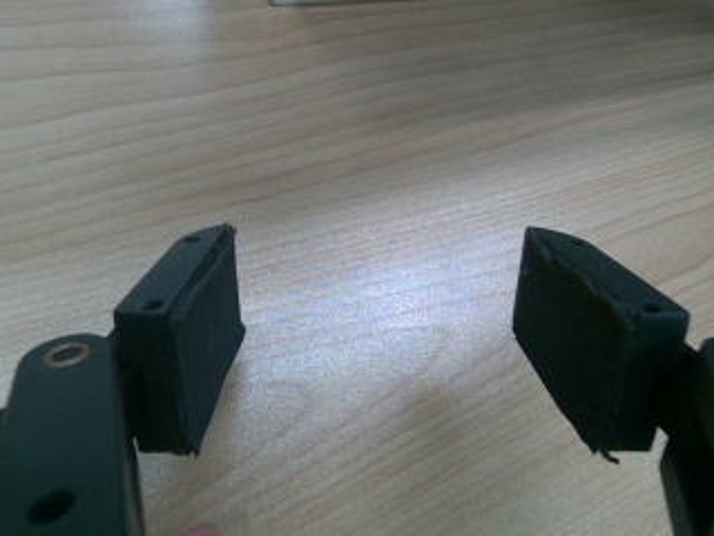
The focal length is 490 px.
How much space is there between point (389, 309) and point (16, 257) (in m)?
0.093

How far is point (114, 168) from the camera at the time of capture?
5.20 inches

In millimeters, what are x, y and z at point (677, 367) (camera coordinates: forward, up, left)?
(72, -15, -47)

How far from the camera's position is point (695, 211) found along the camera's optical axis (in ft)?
0.574

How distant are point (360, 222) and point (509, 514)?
0.272 ft

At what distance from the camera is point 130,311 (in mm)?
69

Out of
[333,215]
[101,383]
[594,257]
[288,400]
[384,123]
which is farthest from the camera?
[384,123]

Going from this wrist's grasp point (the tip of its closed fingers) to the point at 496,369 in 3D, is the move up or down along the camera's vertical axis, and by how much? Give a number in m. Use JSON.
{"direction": "down", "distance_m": 0.024}

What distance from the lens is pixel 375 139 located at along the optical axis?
0.521 ft

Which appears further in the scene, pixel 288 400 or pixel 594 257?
pixel 288 400

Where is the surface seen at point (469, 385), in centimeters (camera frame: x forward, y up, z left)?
(12.3, -3.0, -2.8)

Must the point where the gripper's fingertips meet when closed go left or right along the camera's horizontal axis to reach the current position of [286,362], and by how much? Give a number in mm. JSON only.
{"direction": "left", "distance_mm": 25}

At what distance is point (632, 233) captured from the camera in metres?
0.162

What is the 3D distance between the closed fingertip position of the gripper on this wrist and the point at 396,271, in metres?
0.024

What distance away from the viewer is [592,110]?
0.192 metres

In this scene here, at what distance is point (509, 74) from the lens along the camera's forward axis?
19.2 cm

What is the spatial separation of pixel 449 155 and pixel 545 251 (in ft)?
0.253

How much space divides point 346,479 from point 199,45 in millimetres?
144

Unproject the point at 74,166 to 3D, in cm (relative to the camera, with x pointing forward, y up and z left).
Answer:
(13.0, 2.8, 7.7)

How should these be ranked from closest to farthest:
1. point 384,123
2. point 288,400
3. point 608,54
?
1. point 288,400
2. point 384,123
3. point 608,54

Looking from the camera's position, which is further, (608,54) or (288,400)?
(608,54)

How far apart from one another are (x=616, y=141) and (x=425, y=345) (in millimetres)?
122

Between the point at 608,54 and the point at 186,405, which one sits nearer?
the point at 186,405

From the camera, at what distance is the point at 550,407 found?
12.4 cm

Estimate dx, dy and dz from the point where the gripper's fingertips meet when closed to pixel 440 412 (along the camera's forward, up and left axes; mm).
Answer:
(6, -33, -12)

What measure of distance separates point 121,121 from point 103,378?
103 millimetres

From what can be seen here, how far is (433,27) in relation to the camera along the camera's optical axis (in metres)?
0.197
